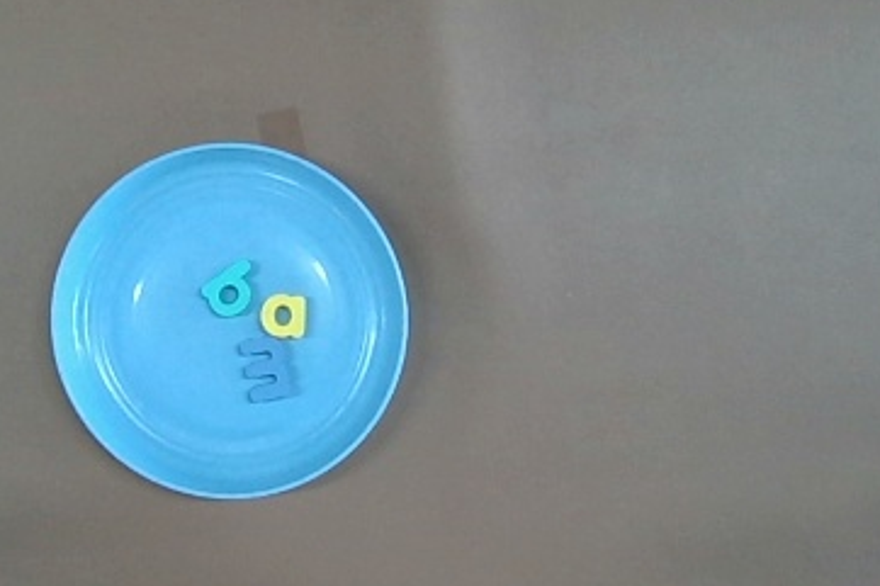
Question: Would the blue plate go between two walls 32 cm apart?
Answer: Yes.

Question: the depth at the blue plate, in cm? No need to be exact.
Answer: Approximately 54 cm.

